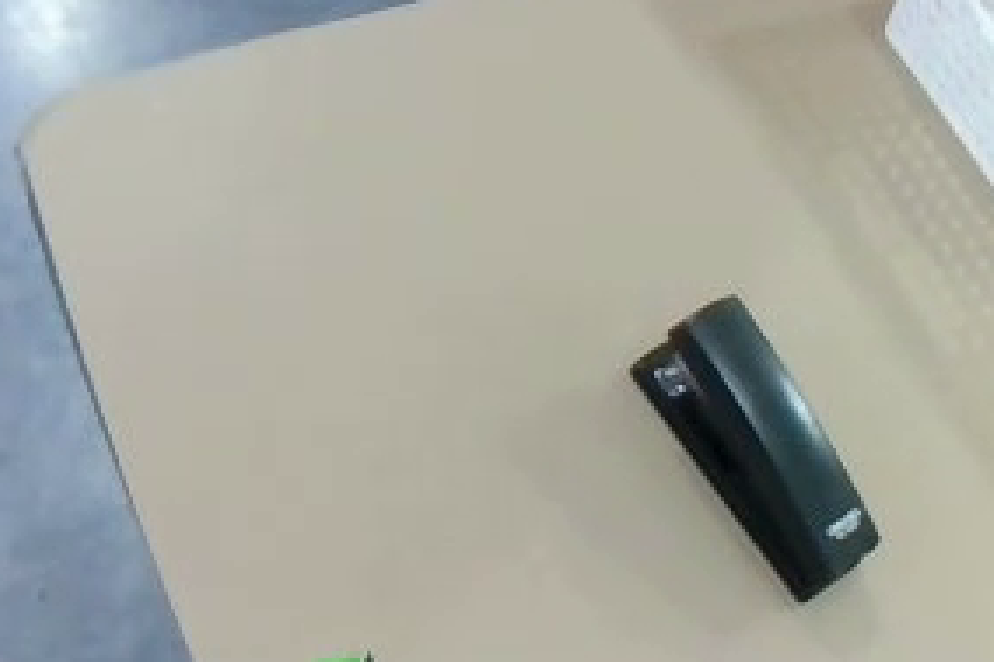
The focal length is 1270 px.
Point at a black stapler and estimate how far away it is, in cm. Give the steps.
Location: (722, 387)
Edge pixels: (679, 327), (850, 567)
Apparent span = √((850 − 679)² + (567 − 327)²) = 295 px
Real span ≈ 11.1 cm
Distance = focal length × real span / apparent span = 1270 × 11.1 / 295 = 47.8 cm
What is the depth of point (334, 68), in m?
0.561
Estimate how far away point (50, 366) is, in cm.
136.7
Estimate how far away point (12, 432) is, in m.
1.313
